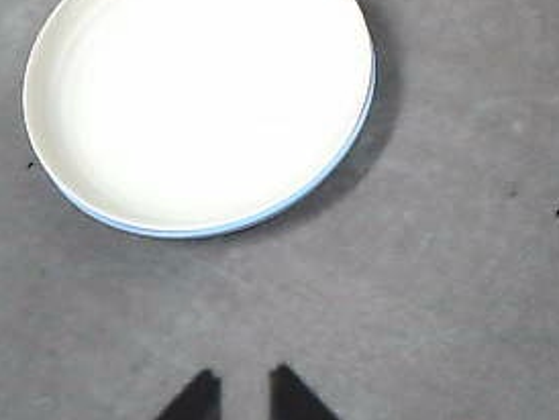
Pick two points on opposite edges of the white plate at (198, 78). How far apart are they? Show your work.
Real span ≈ 20.1 cm
Edge pixels: (33, 145), (363, 21)
Apparent span = sqrt((363 - 33)^2 + (145 - 21)^2) = 353 px
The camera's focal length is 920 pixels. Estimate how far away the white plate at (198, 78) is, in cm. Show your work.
Depth = focal length * real span / apparent span = 920 * 20.1 / 353 = 52.4 cm
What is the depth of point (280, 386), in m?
0.12
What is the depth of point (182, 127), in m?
0.53
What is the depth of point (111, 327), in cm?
48.5
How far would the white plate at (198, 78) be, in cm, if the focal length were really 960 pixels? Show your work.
Depth = focal length * real span / apparent span = 960 * 20.1 / 353 = 54.7 cm
